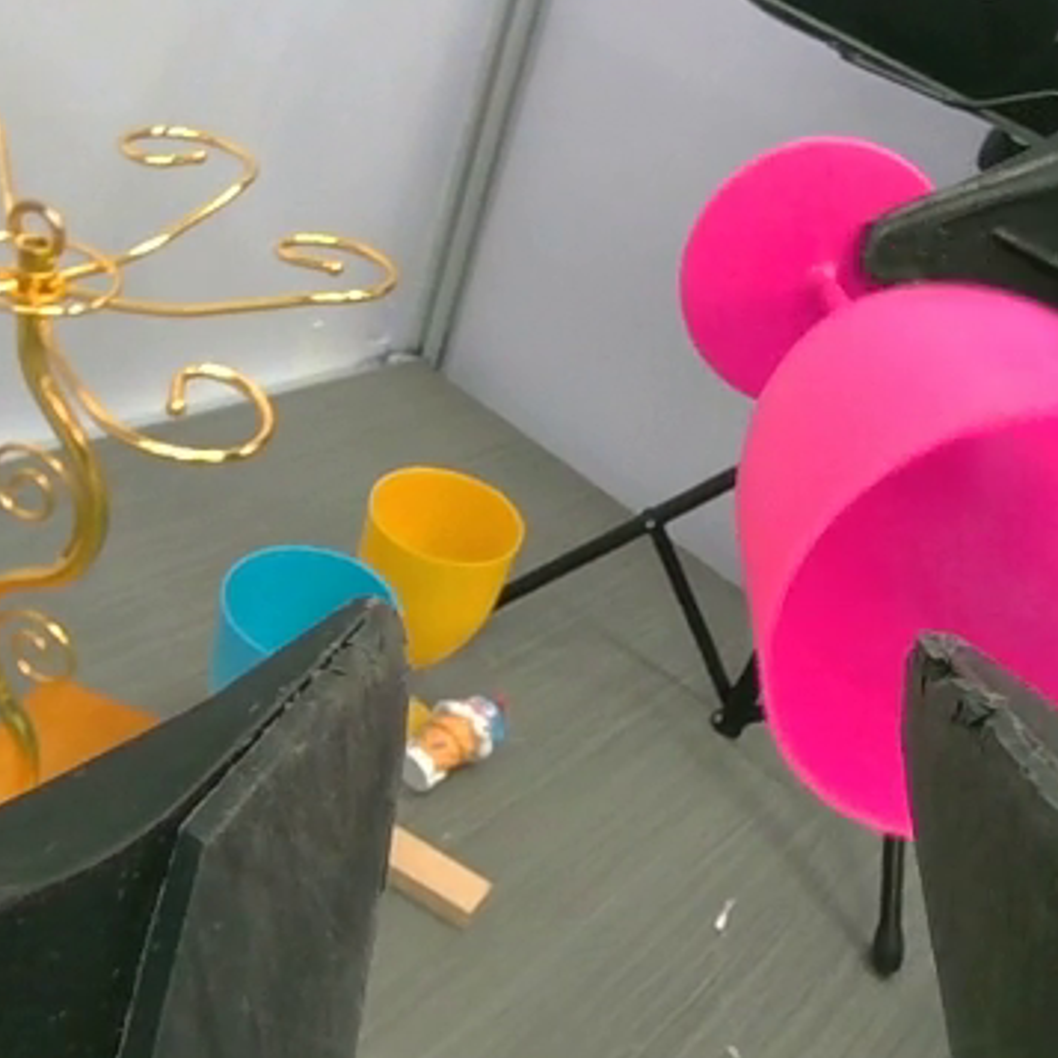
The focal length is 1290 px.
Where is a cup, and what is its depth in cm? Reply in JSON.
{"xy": [443, 567], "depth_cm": 65.2}
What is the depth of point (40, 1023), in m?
0.061
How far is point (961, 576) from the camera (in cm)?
21.8
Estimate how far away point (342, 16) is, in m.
0.923
